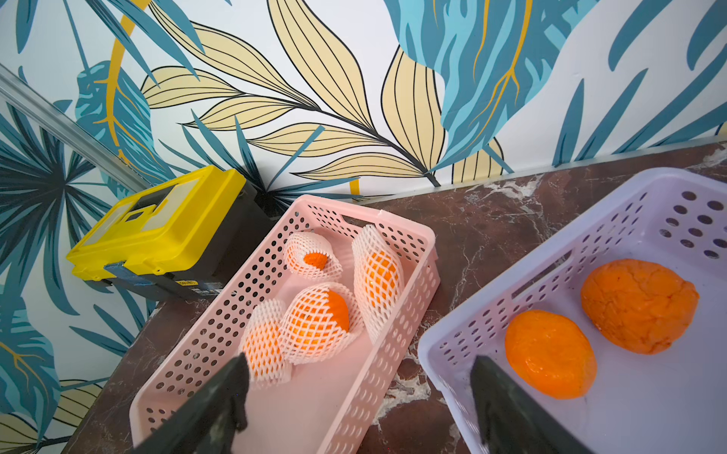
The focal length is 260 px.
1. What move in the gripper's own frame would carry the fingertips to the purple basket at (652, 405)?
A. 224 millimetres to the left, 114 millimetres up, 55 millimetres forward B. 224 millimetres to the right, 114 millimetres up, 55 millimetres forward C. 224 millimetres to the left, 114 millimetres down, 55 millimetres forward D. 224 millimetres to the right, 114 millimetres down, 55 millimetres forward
D
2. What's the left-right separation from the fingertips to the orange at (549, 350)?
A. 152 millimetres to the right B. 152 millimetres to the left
A
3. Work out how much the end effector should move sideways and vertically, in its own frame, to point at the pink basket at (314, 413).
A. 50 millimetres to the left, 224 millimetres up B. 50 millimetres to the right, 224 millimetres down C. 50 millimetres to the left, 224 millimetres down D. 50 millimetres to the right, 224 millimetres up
C
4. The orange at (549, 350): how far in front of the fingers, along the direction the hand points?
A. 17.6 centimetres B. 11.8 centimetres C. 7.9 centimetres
C
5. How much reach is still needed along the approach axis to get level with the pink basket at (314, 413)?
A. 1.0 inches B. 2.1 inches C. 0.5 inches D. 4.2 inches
D
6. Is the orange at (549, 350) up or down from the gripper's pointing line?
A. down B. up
A
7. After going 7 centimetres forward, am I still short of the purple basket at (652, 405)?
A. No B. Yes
A
